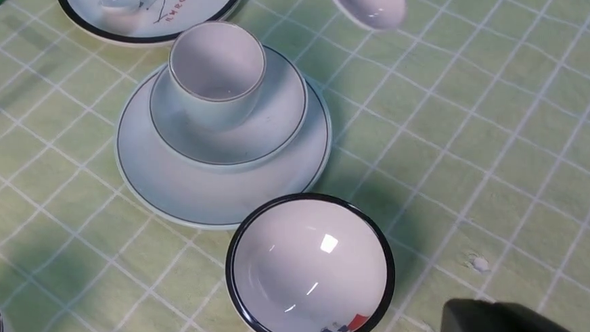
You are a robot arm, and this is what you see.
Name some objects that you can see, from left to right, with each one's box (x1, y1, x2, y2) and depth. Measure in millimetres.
- white plate: [116, 70, 332, 230]; 486 mm
- white plate: [150, 47, 308, 166]; 518 mm
- white cup: [169, 22, 267, 131]; 462 mm

